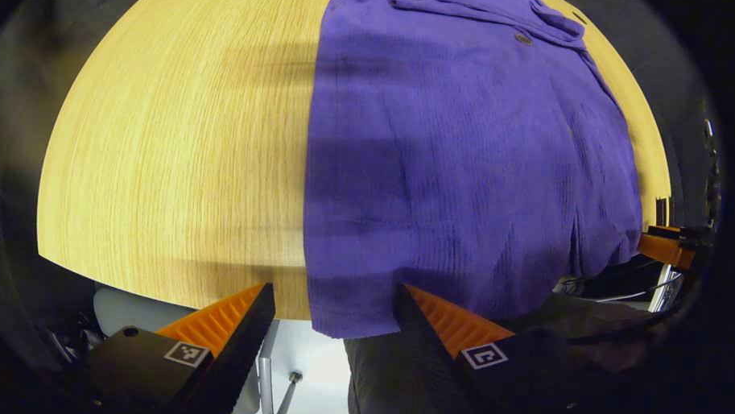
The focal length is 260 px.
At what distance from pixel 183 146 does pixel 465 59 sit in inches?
10.32

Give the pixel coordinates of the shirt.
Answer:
(463, 134)

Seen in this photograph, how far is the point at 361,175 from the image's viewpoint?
6.64 inches

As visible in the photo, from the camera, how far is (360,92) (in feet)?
0.573

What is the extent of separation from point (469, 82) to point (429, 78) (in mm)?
40

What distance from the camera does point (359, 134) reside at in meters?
0.172

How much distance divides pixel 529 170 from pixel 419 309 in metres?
0.156

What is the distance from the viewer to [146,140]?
0.150m

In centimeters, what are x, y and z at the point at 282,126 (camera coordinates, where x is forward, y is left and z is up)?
(17.1, 6.1, 6.7)

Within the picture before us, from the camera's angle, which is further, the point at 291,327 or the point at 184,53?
the point at 291,327

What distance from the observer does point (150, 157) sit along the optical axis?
150 mm

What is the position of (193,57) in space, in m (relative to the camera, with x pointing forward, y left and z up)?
(0.160, 0.159, 0.158)

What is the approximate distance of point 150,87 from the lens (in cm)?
15.1

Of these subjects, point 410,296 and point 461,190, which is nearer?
point 410,296

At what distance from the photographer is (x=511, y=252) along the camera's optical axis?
0.174 metres

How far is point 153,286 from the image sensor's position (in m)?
0.145

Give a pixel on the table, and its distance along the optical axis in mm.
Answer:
(181,134), 157 mm

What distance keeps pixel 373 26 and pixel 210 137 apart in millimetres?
181

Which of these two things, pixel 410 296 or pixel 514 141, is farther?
pixel 514 141
